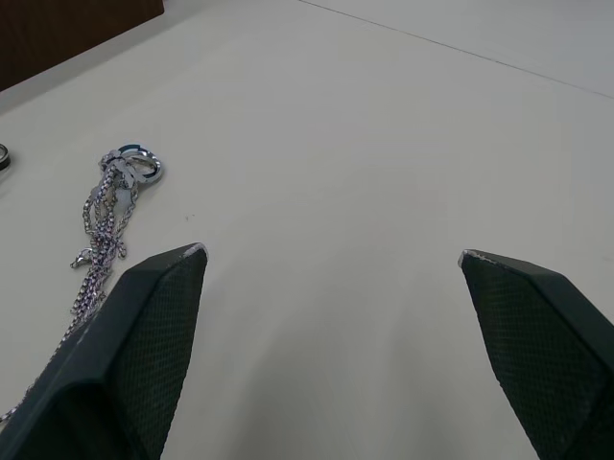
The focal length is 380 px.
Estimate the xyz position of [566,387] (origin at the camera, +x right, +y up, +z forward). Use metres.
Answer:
(0.044, -0.027, 0.063)

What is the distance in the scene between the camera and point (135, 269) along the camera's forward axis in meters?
0.073

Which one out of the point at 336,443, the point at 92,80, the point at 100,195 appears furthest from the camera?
the point at 92,80

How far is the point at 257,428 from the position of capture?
10.8cm

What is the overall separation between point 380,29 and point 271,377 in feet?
0.849

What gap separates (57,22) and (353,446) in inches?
10.47

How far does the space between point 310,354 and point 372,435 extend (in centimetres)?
3.1

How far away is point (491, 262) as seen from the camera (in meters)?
0.087

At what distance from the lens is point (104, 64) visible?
0.775 feet

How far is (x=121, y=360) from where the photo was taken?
5.6 centimetres

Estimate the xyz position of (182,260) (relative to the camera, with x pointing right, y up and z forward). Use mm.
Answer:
(-27, -7, 84)

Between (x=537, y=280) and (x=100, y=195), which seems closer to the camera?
(x=537, y=280)

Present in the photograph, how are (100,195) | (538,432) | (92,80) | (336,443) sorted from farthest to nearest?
(92,80), (100,195), (336,443), (538,432)

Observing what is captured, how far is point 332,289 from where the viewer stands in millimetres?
140

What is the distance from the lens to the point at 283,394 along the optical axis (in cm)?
11.7

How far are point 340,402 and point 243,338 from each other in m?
0.038

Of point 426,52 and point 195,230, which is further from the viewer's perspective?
point 426,52

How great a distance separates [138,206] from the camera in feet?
0.542

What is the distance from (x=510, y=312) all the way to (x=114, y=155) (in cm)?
16.0

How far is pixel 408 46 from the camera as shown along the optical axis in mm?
261

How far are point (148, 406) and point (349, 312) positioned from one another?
83 mm

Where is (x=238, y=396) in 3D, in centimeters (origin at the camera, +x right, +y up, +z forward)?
(-2.0, -5.1, 11.4)

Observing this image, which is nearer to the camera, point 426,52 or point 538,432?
point 538,432
